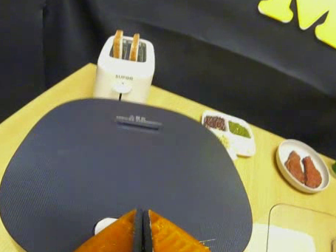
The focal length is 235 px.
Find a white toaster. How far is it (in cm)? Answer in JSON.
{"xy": [124, 65], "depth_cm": 42.6}
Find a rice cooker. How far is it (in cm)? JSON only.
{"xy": [122, 174], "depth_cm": 21.6}
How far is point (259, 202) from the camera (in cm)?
40.6
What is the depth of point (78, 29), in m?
0.724
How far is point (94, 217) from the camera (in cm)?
17.3
